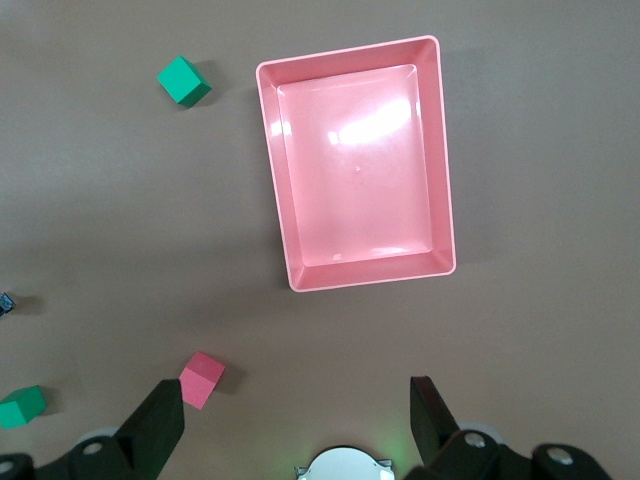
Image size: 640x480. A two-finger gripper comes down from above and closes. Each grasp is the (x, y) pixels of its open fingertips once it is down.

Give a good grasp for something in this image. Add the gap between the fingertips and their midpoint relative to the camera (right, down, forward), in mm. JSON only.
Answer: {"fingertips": [[186, 112], [189, 54]], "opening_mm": 86, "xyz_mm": [-208, -243, 593]}

